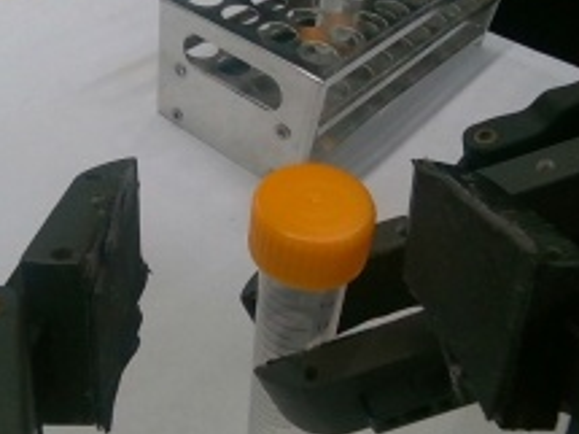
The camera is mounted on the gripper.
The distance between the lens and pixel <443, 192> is 9.3 centimetres.
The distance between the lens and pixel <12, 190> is 28.0 centimetres.
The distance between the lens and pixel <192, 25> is 28.6 centimetres.
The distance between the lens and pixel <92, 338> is 7.2 centimetres.
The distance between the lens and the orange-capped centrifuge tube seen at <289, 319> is 11.1 centimetres.
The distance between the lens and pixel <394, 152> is 35.1 centimetres.
